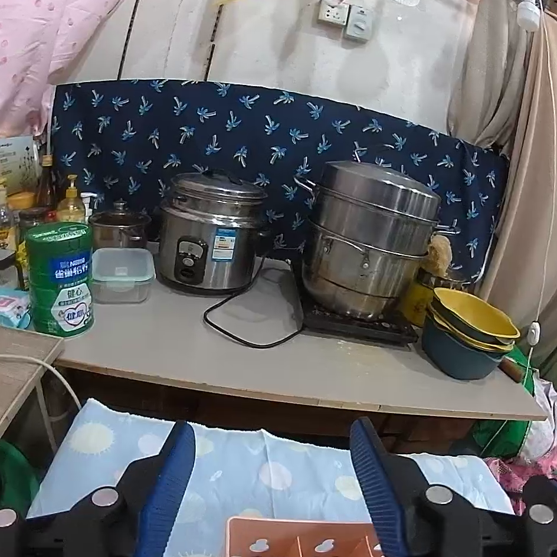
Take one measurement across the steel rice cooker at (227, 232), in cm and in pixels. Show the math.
Real span ≈ 23.5 cm
Endpoints: (161, 229), (264, 234)
Span in pixels = √((264 − 161)² + (234 − 229)²) = 103 px
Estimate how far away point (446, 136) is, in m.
0.895
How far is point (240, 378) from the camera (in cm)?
59.7
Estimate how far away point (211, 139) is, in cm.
90.0
